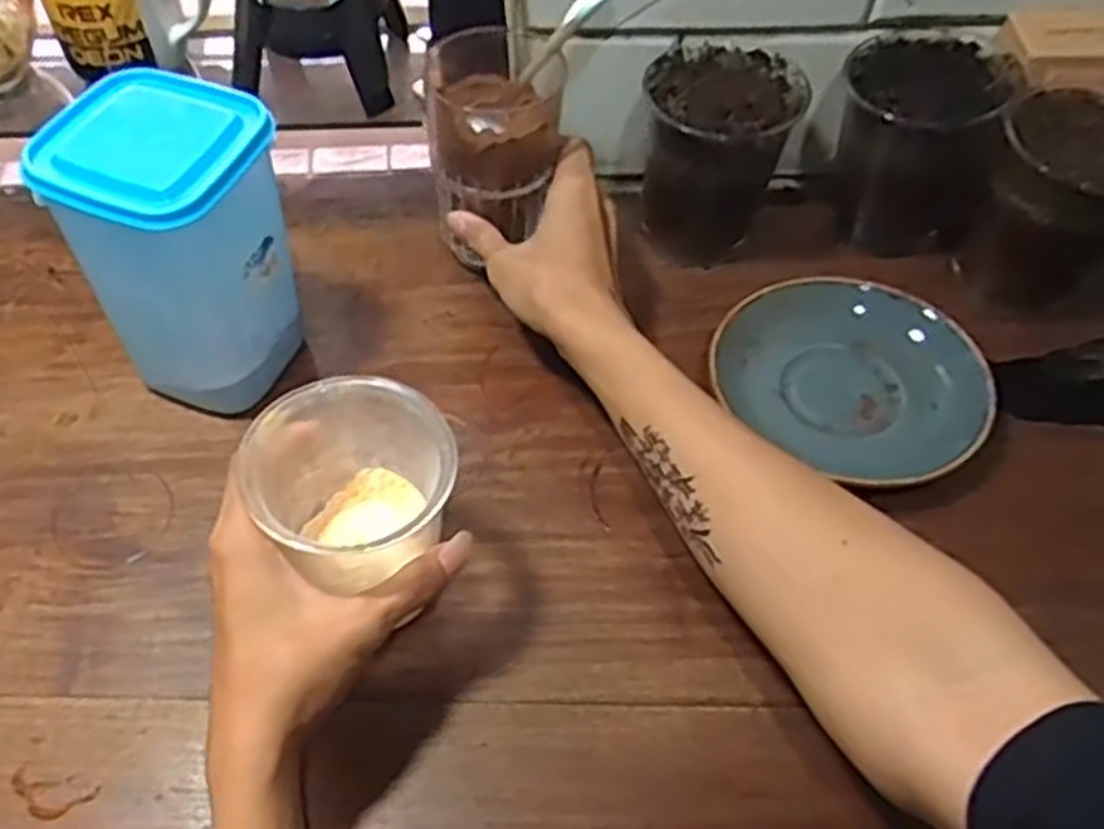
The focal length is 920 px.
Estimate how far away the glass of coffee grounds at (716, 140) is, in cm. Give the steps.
Edge pixels: (712, 43), (712, 264)
Physical size ≈ 13.4 cm
Apparent size = 264 − 43 = 221 px
Distance from the camera = focal length × physical size ÷ apparent size = 920 × 13.4 ÷ 221 = 55.8 cm
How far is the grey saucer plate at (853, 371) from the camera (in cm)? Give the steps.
Edge pixels: (711, 385), (996, 385)
Physical size ≈ 15.6 cm
Apparent size = 996 − 711 = 285 px
Distance from the camera = focal length × physical size ÷ apparent size = 920 × 15.6 ÷ 285 = 50.4 cm
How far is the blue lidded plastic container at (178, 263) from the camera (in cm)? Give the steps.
Edge pixels: (174, 73), (176, 402)
Physical size ≈ 17.3 cm
Apparent size = √((176 − 174)² + (402 − 73)²) = 329 px
Distance from the camera = focal length × physical size ÷ apparent size = 920 × 17.3 ÷ 329 = 48.4 cm
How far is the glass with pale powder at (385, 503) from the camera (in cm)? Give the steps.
Edge pixels: (232, 476), (457, 476)
Physical size ≈ 10.1 cm
Apparent size = 457 − 232 = 225 px
Distance from the camera = focal length × physical size ÷ apparent size = 920 × 10.1 ÷ 225 = 41.3 cm
